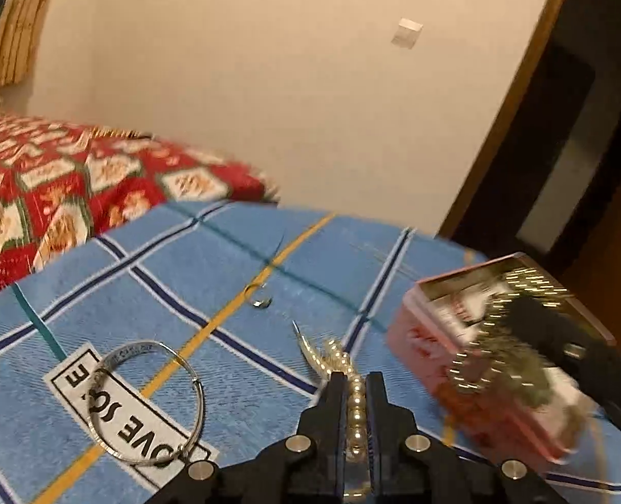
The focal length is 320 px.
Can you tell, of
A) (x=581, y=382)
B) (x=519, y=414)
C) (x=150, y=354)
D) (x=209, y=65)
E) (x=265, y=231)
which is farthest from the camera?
(x=209, y=65)

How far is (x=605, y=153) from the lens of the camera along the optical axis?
1901 mm

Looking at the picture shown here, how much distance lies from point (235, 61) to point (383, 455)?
1.50m

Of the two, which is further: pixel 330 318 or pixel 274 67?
pixel 274 67

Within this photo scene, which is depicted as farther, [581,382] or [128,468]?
[128,468]

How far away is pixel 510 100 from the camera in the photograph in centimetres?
94.8

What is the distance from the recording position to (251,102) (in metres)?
1.27

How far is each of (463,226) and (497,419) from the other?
274.1 cm

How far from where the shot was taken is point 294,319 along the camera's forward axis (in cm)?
20.5

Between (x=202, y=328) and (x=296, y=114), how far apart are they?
48.82 inches

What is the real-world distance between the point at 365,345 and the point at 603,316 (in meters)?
1.40

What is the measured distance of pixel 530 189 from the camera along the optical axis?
239.2 cm

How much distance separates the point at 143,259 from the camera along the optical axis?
0.20 meters

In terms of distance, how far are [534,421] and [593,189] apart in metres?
3.33

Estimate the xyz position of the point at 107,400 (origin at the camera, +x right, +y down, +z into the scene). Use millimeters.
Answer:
(-107, 69, 123)

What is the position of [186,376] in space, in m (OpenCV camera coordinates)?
(-0.069, 0.063, 0.151)

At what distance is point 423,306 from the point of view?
0.595 ft

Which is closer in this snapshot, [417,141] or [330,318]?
[330,318]

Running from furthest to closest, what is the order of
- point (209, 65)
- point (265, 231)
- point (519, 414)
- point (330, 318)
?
point (209, 65)
point (265, 231)
point (330, 318)
point (519, 414)

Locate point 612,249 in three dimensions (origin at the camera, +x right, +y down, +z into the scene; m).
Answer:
(1.390, -0.085, 0.971)

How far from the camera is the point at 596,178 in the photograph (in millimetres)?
2042

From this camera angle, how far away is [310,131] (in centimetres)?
126.5

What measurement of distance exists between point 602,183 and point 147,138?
11.363ft
